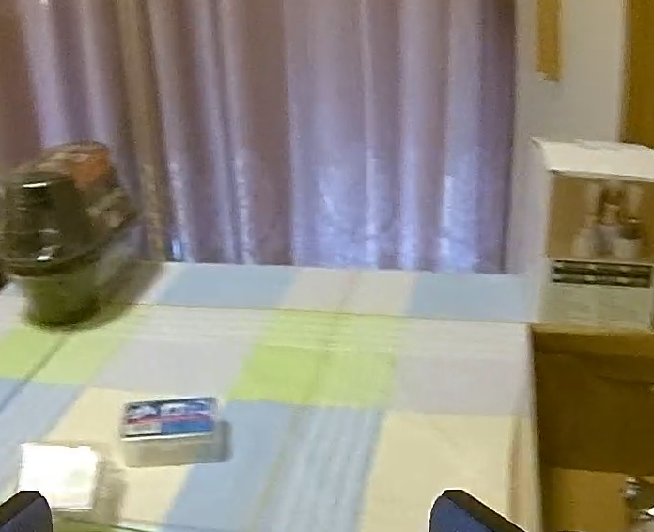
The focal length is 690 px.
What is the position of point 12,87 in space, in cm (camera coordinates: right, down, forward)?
(-79.8, -47.9, 165.8)

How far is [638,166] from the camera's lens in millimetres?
647

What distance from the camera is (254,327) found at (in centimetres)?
75.2

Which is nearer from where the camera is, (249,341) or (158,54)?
(249,341)

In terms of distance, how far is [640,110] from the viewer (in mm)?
752

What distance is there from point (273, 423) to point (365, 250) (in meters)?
1.207

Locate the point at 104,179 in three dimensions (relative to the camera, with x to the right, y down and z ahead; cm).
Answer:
(-25.2, -10.3, 77.7)

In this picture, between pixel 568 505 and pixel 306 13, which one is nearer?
pixel 568 505

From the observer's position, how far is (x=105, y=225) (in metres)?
0.764

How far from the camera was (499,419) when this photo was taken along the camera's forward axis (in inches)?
23.53

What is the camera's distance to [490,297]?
799 mm

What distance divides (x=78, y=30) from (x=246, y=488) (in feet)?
4.492

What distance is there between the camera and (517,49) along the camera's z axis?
4.826 ft

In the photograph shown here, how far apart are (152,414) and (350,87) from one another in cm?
120.5

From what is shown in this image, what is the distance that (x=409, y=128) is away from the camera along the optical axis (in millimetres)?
1634

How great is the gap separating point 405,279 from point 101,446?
42.3 centimetres
